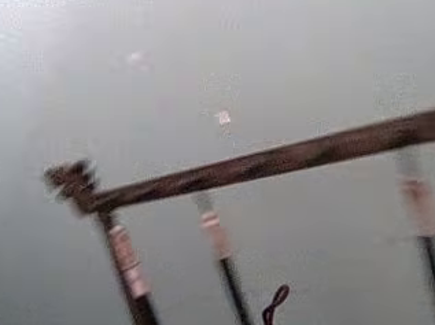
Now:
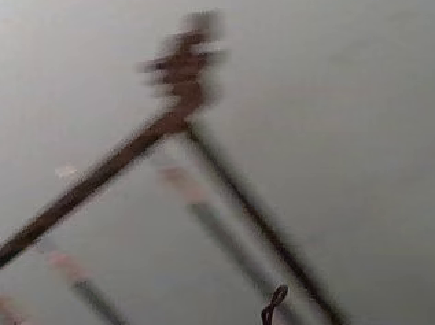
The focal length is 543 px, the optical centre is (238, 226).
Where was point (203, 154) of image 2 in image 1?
out of view
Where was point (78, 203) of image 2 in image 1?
[269, 172]
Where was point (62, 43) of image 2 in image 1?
out of view
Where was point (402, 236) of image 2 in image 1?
out of view
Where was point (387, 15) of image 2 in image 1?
out of view
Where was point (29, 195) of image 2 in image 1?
[173, 127]
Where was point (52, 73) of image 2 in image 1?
[259, 8]
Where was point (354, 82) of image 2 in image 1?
out of view
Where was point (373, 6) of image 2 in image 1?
out of view
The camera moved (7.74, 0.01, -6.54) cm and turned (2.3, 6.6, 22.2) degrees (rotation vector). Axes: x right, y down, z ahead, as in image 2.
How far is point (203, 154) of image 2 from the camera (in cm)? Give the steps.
Match in image 1: out of view, so can't triangulate
Depth by eye ≈ 30.5 cm
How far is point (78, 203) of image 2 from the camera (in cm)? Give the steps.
Match in image 1: (269, 172)
Lens distortion: small
Corrected for the turn = (269, 172) rotated by (-2.3, -6.6, -22.2) degrees = (189, 198)
Parallax in x = 189 − 78 = 111 px
Pixels from centre = 189 − 238 = -49 px
Depth = (focal length × move right − pixels from centre × move ahead) / parallax = (543 × 7.74 − (-49) × (-6.54)) / 111 = (4202.82 − 320.46) / 111 = 3882.36 / 111 = 35.0 cm
